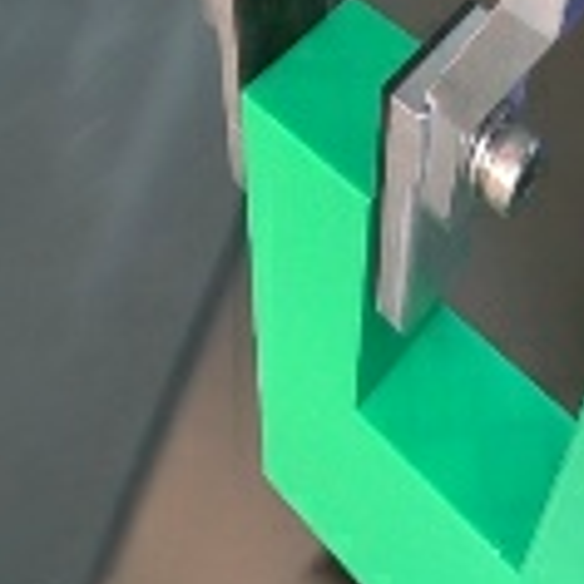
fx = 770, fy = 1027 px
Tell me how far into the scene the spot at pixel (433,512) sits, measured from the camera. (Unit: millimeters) 151 millimeters
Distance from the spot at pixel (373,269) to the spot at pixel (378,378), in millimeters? 28 millimeters
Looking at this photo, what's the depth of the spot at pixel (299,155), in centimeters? 13.3 centimeters
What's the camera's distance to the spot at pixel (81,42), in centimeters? 48.0 centimeters
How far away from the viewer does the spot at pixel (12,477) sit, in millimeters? 522 millimeters
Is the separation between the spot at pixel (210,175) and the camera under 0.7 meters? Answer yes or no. yes
